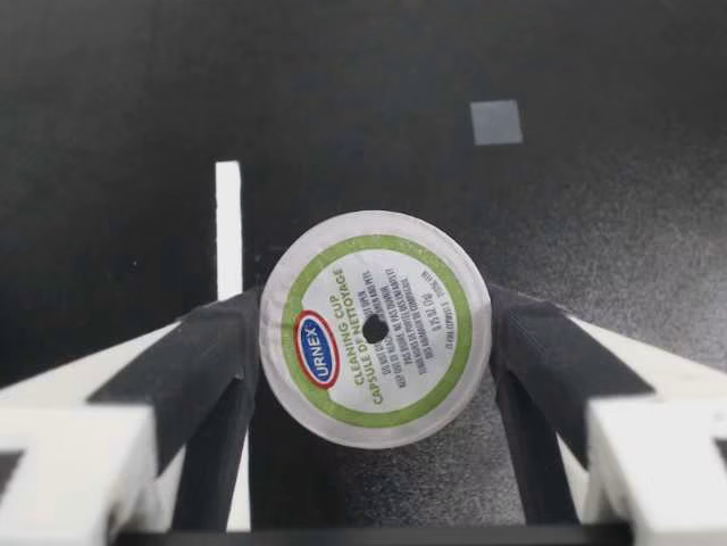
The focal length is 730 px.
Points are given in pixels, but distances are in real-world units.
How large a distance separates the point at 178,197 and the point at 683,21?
225 millimetres

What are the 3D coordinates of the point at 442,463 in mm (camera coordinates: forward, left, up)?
(255, -20, -68)

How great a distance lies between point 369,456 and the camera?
255 mm

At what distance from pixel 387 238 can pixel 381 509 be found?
155 millimetres

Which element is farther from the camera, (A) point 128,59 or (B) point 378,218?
(A) point 128,59

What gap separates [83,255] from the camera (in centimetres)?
27.3

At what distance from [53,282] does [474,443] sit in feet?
0.54

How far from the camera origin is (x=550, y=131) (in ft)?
0.96

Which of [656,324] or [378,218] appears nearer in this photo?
[378,218]

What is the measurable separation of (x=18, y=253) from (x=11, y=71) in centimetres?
7.9

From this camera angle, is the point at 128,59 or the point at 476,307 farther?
the point at 128,59

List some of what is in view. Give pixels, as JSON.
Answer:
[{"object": "capsule", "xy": [375, 329]}]

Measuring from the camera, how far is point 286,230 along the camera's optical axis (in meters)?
0.28

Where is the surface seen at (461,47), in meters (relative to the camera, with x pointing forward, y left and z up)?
(0.304, -0.032, 0.093)

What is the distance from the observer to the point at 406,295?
0.397 ft

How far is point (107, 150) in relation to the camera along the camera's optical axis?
28.5 cm

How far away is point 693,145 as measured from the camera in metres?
0.29

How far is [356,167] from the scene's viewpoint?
287 millimetres
